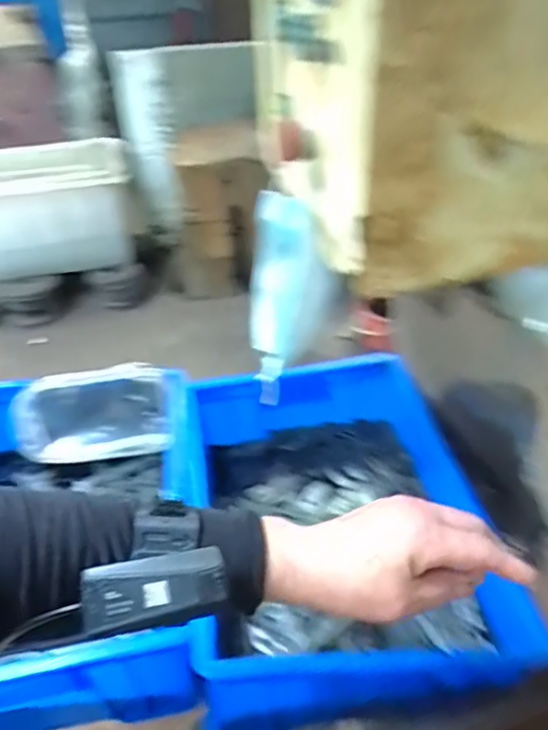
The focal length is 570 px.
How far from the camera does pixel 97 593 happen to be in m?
0.28

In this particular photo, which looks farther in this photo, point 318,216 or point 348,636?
point 348,636

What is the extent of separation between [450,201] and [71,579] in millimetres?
332

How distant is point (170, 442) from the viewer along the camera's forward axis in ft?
2.54

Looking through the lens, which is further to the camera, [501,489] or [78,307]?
[78,307]

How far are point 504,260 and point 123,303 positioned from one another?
1.95m

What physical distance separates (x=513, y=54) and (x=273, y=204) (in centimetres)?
22.4

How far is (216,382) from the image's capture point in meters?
0.78

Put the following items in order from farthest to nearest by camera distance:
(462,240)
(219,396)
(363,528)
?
(219,396), (462,240), (363,528)

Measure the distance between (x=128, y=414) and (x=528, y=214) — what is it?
53.7 cm

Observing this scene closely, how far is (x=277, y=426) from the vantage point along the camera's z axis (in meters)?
0.83

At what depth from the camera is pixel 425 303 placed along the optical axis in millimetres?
630

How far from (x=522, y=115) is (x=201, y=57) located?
1905mm

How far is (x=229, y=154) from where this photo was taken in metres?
2.02

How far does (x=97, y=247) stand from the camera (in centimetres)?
209.5

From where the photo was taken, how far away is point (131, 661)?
1.609 feet

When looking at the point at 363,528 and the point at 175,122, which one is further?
the point at 175,122

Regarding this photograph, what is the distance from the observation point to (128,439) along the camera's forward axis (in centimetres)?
76.2

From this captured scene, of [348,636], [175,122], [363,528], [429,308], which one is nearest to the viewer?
[363,528]

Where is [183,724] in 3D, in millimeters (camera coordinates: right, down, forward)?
(-153, 607, 972)

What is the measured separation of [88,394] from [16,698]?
14.16 inches

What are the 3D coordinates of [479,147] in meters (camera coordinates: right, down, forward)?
(0.134, -0.141, 0.374)

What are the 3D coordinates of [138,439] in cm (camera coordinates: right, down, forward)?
(-18.0, 9.8, 76.3)
